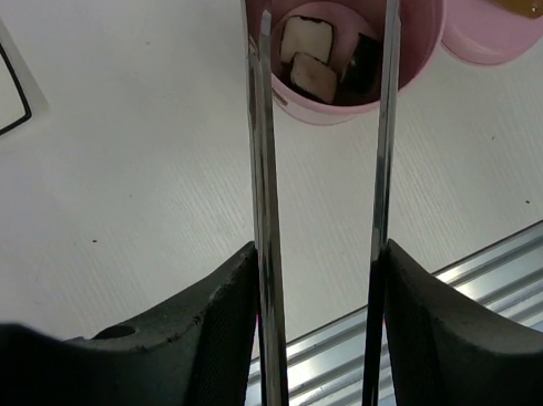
Along the gripper's forward direction, how far do the fingertips have left to the round pink lid at (x=493, y=33) (cm)?
Around 25.6 cm.
How far is it from the fingertips to the pink lunch box at (x=424, y=6) (cm)?
Around 17.5 cm.
Which side of the fingers is the round pink lid at (x=493, y=33) on, and how far over (cm)?
14.7 cm to the right.
